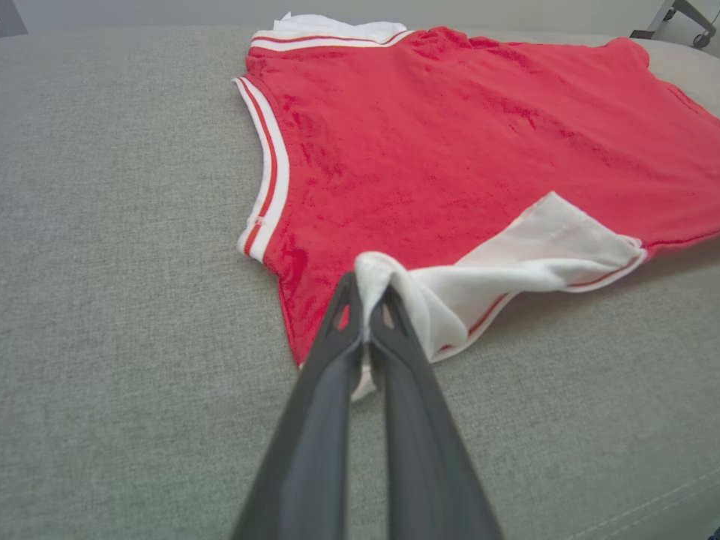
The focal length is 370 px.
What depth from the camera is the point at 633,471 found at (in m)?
0.17

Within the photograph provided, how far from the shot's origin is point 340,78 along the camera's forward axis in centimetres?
28.5

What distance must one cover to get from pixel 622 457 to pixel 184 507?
192 mm

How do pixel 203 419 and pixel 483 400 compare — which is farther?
pixel 483 400

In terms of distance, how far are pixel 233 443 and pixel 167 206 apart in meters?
0.13

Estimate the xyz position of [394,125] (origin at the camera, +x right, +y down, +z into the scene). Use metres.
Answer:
(0.025, -0.104, 0.260)

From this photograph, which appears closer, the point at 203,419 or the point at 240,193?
the point at 203,419

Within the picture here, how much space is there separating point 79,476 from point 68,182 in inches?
6.30

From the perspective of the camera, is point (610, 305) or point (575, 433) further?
point (610, 305)

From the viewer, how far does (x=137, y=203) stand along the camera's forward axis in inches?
7.86

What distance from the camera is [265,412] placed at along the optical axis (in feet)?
0.51

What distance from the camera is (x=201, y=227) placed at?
196mm

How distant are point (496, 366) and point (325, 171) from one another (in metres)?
0.15

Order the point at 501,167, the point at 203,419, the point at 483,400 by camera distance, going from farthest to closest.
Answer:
1. the point at 501,167
2. the point at 483,400
3. the point at 203,419

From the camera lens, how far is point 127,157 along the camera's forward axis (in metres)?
0.22

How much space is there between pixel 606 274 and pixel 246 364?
0.19m

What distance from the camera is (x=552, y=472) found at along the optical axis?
0.16 metres

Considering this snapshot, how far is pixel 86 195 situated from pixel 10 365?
0.10 m

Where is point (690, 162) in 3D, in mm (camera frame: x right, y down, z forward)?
(262, -85, 283)

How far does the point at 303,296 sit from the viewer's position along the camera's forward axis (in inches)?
7.01

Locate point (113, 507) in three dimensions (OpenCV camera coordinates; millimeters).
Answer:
(-92, 89, 133)

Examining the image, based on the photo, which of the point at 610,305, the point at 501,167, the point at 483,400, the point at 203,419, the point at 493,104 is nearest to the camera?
the point at 203,419

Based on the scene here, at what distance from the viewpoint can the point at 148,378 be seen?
15.5 centimetres
